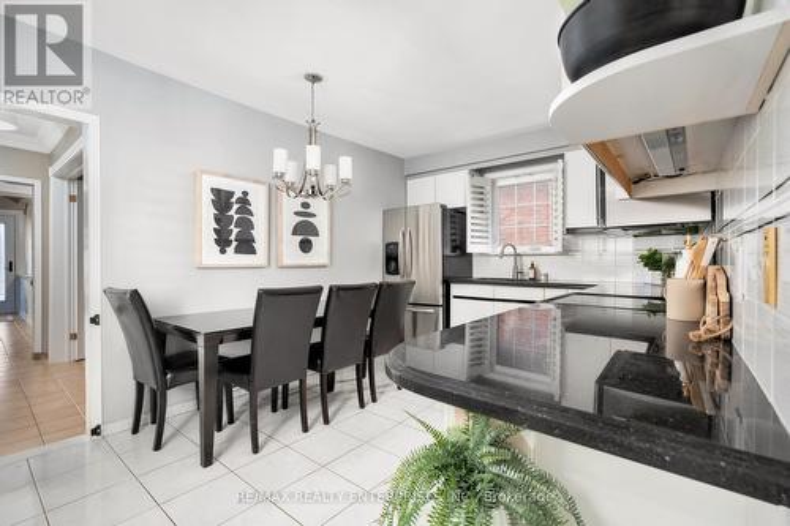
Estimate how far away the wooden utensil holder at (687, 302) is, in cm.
126.8
